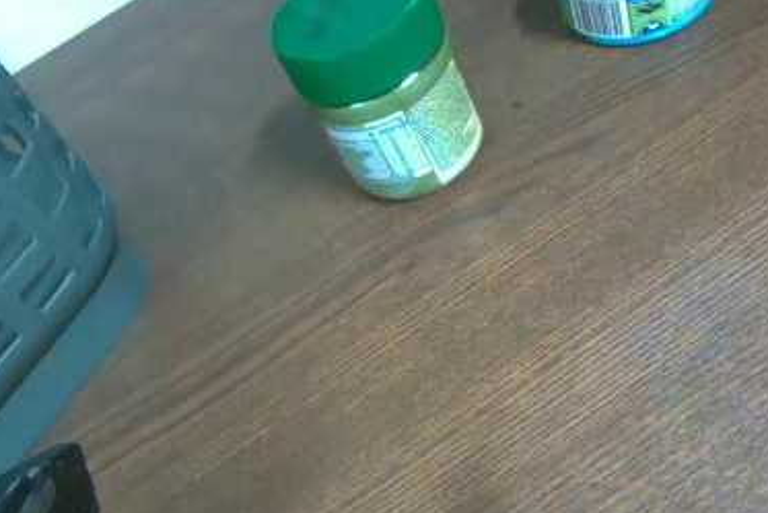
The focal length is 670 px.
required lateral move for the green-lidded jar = left
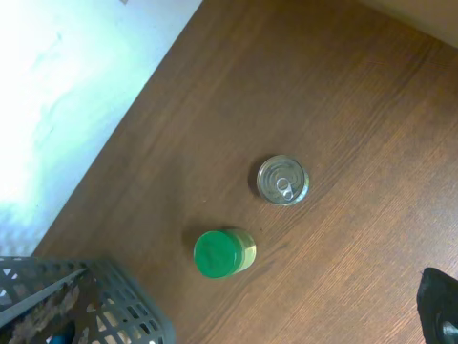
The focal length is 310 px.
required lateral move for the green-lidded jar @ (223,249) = left
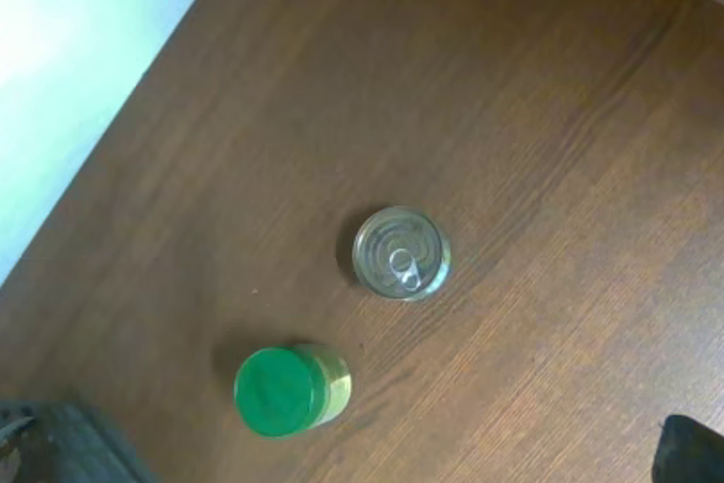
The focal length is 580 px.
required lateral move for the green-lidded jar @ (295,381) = left
